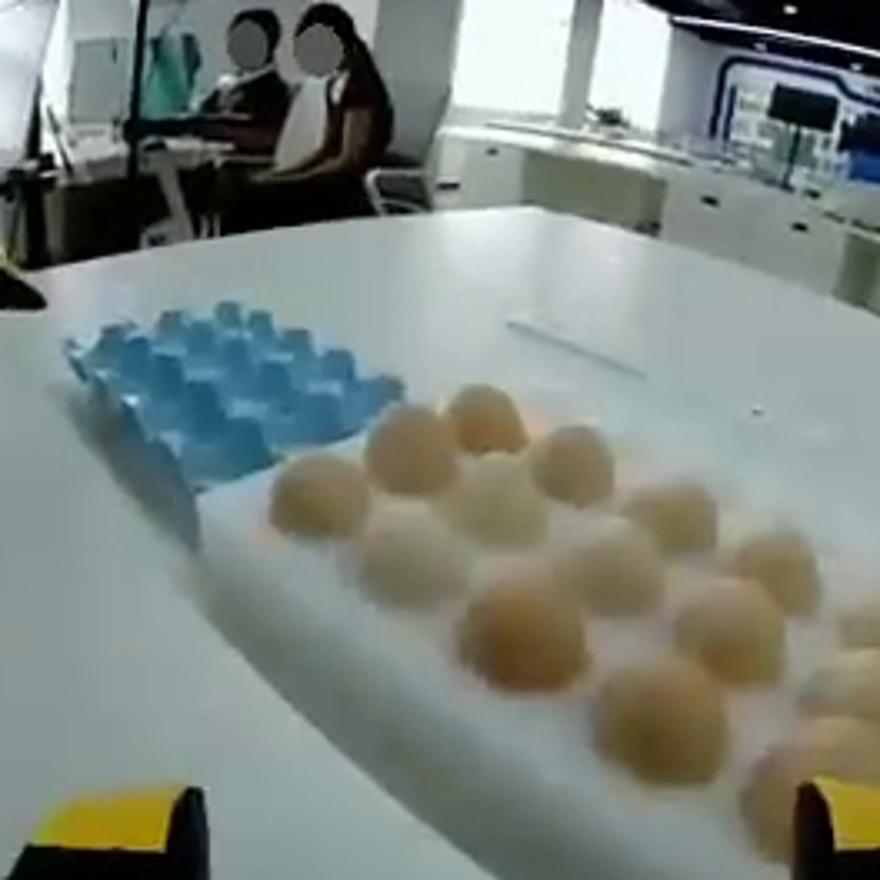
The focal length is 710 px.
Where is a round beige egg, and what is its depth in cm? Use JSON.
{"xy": [321, 491], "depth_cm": 26.2}
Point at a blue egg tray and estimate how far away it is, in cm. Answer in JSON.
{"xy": [215, 391], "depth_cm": 34.9}
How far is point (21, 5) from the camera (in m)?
0.62
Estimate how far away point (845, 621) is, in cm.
23.9
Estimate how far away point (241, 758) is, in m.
0.20
